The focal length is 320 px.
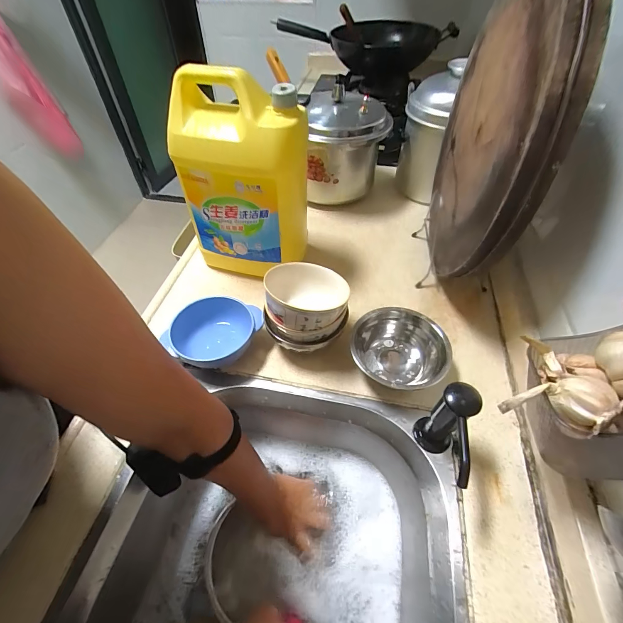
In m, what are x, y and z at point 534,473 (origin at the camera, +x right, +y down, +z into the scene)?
(0.262, 0.192, 0.380)

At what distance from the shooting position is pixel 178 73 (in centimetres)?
43.7

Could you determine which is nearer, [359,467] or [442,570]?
[442,570]

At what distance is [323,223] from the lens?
28.49 inches

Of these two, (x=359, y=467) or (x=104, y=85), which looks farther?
(x=104, y=85)

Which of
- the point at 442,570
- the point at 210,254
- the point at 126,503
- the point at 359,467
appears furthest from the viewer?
the point at 210,254

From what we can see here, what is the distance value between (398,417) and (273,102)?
0.441 m

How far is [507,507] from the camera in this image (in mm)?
357

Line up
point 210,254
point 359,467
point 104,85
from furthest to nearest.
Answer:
1. point 104,85
2. point 210,254
3. point 359,467

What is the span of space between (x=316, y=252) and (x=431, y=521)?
0.471 metres

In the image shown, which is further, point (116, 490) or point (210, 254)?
point (210, 254)

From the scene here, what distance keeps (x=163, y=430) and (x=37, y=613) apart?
0.704ft

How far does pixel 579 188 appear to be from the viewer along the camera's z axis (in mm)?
586

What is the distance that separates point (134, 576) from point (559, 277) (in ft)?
2.926

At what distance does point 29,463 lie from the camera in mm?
206

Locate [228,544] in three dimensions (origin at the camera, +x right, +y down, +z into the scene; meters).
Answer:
(-0.116, 0.325, 0.431)

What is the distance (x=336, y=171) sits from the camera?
2.350 ft

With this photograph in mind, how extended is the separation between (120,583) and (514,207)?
2.105 ft

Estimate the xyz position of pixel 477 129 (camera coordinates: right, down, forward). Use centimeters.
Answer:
(22.4, -24.5, 45.9)

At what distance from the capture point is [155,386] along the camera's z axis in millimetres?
270

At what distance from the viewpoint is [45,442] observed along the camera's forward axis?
220mm

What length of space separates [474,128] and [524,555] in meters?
0.525

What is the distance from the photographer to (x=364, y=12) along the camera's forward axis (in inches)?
44.10
